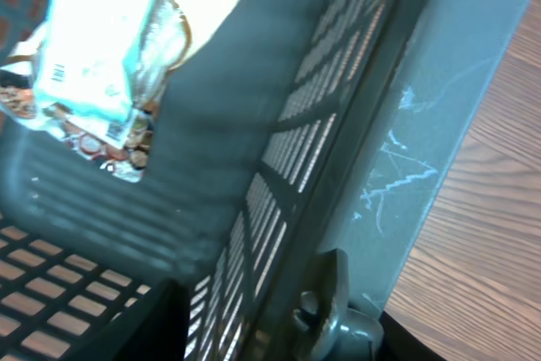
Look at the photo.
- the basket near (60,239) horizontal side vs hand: Left
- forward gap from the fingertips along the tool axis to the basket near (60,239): 182 millimeters
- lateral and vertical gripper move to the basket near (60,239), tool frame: 187 millimeters left, then 114 millimeters down
